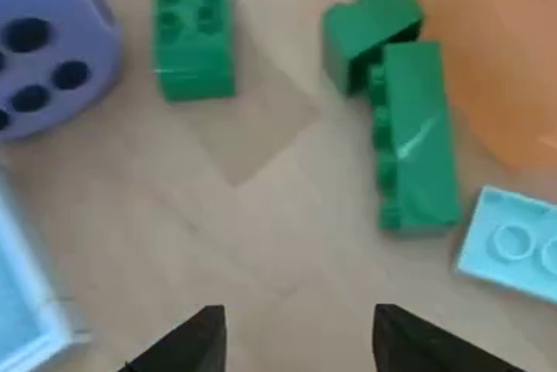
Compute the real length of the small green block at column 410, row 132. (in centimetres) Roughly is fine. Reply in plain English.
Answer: It's 6 centimeters long.
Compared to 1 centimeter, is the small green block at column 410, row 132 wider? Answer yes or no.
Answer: yes
